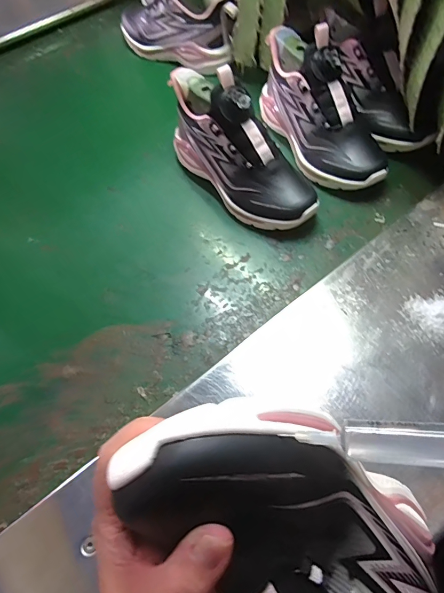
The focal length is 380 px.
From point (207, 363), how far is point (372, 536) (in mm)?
253

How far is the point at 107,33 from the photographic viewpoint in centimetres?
75.7

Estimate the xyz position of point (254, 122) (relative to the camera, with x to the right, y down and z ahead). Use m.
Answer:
(0.040, -0.215, 0.466)

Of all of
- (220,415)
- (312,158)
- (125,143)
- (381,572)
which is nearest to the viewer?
(220,415)

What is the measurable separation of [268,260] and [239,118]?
0.175m

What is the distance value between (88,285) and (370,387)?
35.4cm

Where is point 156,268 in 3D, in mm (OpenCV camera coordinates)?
(-86, -36, 498)

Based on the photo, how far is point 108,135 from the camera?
0.629 m

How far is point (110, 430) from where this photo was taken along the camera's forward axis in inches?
15.53

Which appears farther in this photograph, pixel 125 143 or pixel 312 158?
pixel 125 143

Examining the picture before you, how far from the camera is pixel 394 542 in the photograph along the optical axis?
21.2 centimetres

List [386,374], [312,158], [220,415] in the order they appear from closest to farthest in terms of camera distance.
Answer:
1. [220,415]
2. [386,374]
3. [312,158]

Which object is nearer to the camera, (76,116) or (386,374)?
(386,374)

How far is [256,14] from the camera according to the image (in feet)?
1.859

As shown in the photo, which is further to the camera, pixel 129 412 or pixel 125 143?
pixel 125 143

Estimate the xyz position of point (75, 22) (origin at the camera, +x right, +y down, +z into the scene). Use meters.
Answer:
(-0.302, -0.565, 0.780)

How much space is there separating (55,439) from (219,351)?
0.195m

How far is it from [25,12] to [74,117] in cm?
33.3

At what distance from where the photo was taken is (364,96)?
21.34 inches

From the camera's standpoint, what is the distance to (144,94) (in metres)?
0.668

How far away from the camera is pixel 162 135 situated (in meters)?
0.608

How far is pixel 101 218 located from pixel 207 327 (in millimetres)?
232

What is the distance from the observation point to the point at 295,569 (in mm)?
171
